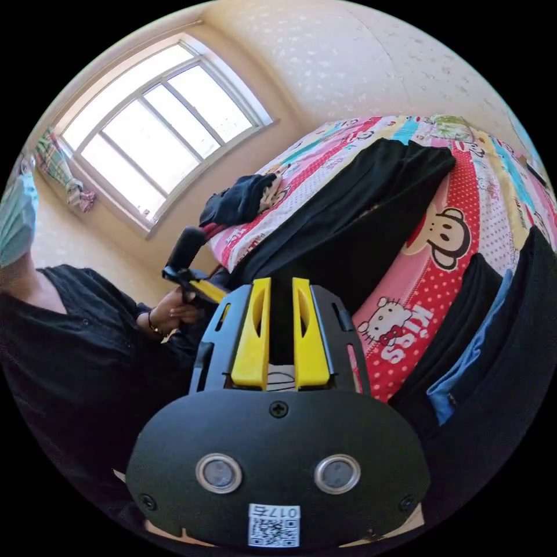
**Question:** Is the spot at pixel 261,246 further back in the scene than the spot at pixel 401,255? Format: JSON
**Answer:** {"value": true}

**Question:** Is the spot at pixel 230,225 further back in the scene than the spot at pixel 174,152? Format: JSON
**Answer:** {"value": false}

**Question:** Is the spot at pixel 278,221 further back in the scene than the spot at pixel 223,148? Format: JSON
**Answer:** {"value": false}

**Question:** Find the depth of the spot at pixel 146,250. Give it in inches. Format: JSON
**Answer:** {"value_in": 47.9}

